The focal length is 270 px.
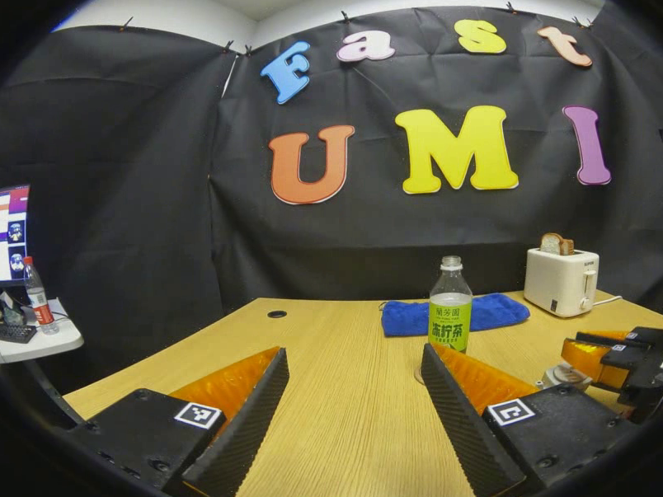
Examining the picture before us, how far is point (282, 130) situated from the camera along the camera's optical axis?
80.5cm

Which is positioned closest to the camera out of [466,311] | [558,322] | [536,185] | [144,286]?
[466,311]

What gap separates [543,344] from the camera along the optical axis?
0.322 meters

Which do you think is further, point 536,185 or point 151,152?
point 151,152

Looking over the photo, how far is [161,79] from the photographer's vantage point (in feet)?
2.059

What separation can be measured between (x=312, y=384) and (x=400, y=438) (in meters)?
0.164

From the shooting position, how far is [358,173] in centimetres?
71.1

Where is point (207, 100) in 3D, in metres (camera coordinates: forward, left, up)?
(0.834, 0.524, 0.677)

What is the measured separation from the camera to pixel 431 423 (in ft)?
0.722

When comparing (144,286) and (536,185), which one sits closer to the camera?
(536,185)

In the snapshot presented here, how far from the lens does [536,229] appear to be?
0.546m

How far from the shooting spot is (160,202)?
2.265 feet

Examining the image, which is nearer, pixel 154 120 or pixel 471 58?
pixel 471 58

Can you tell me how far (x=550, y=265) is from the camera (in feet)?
1.403

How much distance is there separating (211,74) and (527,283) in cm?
145.1

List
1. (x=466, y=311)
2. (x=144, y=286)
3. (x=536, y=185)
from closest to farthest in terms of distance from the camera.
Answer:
1. (x=466, y=311)
2. (x=536, y=185)
3. (x=144, y=286)

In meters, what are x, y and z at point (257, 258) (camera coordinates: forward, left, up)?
(0.840, 0.242, -0.037)

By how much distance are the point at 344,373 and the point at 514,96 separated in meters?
0.913

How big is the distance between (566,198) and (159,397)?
2.858 feet

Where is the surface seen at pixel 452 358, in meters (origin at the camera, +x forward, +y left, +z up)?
(0.120, -0.064, -0.068)

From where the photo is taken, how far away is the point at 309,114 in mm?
774

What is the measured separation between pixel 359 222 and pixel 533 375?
0.583 m

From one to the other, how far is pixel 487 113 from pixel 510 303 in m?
0.587
